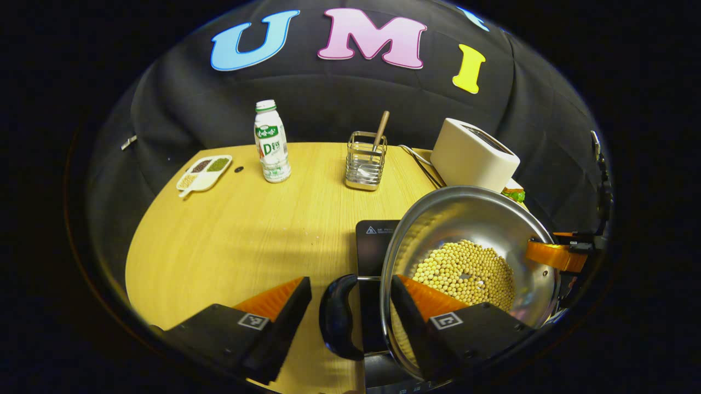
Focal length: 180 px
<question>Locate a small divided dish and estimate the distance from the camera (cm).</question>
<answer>(204, 172), 35.1 cm</answer>
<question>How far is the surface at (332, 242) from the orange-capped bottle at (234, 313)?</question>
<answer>I can't find the orange-capped bottle in this picture.</answer>
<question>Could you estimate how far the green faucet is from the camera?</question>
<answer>This photo doesn't show any green faucet.</answer>
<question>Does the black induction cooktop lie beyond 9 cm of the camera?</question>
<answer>Yes</answer>
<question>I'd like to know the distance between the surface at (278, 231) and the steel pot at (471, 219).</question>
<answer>30.4 cm</answer>
